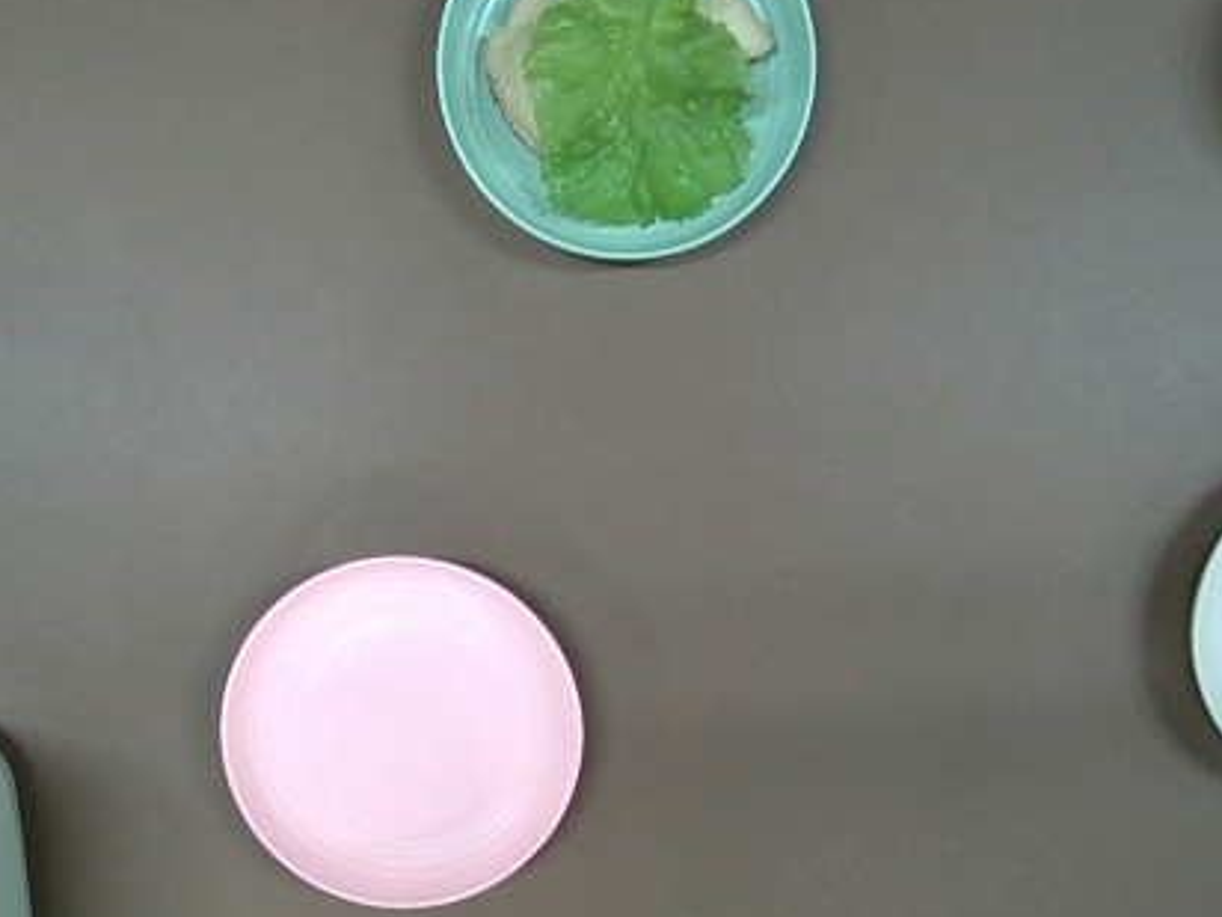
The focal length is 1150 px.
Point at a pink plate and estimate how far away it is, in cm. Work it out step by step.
Location: (401, 731)
Opposite edges: (275, 605), (529, 859)
Apparent span = sqrt((529 - 275)**2 + (859 - 605)**2) = 359 px
True span ~ 20.2 cm
Depth = focal length * true span / apparent span = 1150 * 20.2 / 359 = 64.7 cm
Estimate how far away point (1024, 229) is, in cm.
62.9
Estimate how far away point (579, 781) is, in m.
0.66
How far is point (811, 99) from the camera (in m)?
0.61
